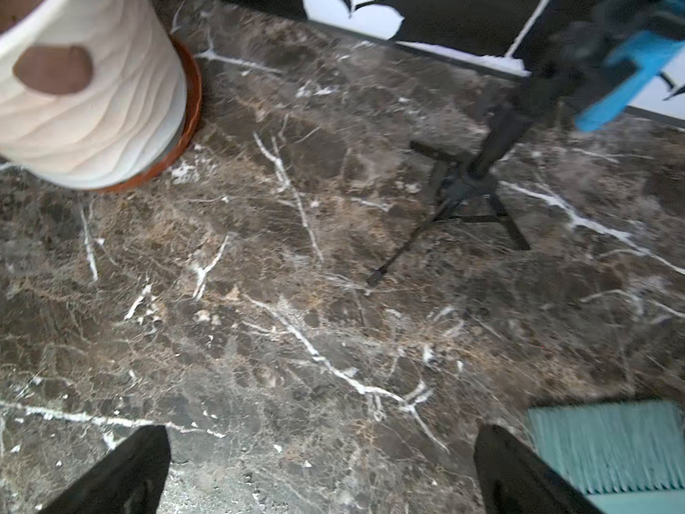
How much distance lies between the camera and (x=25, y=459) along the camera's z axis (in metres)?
0.26

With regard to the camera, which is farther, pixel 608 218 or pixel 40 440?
pixel 608 218

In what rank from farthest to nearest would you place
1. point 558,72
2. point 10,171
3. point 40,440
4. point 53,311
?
point 10,171
point 53,311
point 40,440
point 558,72

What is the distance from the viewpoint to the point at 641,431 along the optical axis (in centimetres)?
29.2

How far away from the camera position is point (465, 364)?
1.008ft

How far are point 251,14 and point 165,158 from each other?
0.24 meters

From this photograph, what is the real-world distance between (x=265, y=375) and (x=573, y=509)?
10.49 inches

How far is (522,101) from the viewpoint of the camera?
0.604ft

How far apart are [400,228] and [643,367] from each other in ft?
0.83

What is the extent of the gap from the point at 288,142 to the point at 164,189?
152 mm

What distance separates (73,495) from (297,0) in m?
0.53

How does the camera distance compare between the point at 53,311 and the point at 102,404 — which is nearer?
the point at 102,404

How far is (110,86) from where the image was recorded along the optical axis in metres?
0.23

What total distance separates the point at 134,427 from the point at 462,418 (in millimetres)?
304

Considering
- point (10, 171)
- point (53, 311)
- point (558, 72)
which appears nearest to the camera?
point (558, 72)

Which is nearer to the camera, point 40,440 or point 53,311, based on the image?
point 40,440

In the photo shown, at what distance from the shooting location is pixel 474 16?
1.271ft

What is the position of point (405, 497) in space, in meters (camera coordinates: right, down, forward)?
(0.053, 0.193, 0.274)

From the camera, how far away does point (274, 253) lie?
12.94 inches

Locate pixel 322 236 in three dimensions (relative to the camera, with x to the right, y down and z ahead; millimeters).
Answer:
(-23, -21, 336)

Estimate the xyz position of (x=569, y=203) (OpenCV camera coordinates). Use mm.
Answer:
(241, -54, 358)

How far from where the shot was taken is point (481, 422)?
0.29 meters

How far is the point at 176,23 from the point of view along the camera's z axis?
1.353ft
